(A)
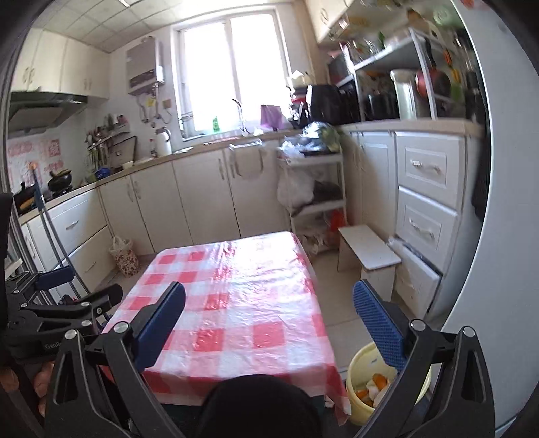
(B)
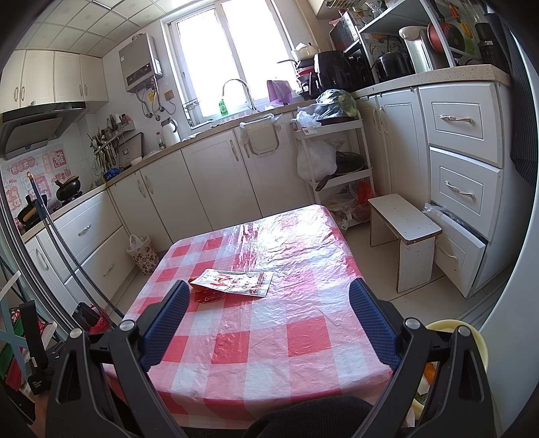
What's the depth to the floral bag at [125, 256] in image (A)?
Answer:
128.5cm
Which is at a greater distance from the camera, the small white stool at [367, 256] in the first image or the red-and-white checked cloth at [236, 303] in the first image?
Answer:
the small white stool
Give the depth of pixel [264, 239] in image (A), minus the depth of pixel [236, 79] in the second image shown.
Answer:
-64.6cm
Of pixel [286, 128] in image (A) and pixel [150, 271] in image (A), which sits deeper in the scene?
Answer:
pixel [286, 128] in image (A)
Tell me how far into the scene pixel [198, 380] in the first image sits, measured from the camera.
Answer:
24.7cm
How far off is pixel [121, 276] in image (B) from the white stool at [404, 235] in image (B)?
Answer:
172.8cm
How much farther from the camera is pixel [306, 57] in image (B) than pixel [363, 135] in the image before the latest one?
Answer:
26.6cm
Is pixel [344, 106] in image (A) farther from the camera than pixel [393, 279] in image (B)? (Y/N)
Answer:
Y
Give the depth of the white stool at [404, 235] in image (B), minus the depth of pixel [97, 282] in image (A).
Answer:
-51.6cm
